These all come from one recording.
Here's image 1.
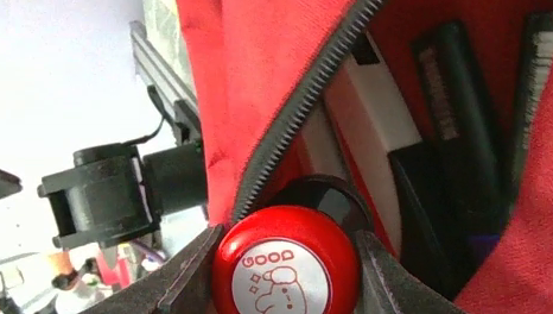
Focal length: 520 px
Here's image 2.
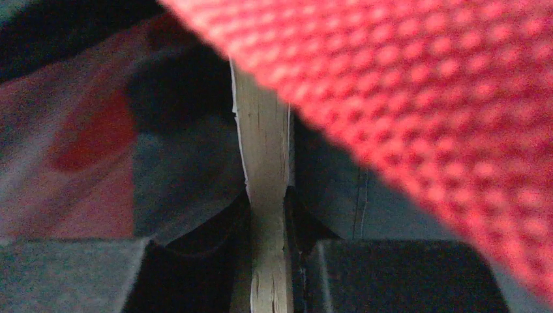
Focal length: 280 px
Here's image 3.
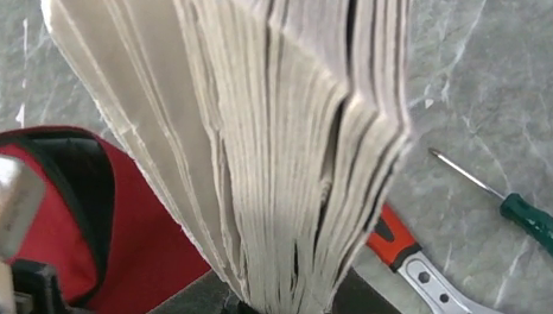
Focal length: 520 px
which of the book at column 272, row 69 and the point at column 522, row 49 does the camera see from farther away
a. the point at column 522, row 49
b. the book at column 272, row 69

a

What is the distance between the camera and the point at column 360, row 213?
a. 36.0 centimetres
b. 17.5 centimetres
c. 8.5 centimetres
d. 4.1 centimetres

c

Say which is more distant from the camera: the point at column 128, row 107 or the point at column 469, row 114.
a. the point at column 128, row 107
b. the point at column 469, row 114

b

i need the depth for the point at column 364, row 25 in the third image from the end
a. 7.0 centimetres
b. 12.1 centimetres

b

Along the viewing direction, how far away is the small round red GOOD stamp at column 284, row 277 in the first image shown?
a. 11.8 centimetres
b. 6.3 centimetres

a

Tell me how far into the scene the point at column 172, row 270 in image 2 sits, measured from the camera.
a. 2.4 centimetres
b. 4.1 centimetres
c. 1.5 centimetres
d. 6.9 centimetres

b

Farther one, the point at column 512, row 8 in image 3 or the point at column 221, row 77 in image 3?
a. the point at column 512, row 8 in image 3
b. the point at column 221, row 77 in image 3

a

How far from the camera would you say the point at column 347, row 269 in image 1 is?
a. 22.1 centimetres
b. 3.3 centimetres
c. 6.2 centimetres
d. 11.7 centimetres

d

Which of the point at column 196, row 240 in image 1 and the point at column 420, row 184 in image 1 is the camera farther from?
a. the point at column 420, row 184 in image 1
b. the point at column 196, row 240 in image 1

a

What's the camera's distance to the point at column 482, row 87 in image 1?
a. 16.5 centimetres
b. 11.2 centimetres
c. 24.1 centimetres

a

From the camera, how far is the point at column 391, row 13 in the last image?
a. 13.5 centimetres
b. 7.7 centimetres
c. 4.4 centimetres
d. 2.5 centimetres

b

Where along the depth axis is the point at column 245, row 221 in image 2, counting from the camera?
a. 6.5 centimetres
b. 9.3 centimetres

b

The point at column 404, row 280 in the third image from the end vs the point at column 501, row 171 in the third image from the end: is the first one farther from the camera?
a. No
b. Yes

a

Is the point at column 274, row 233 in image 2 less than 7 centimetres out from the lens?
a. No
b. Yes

a

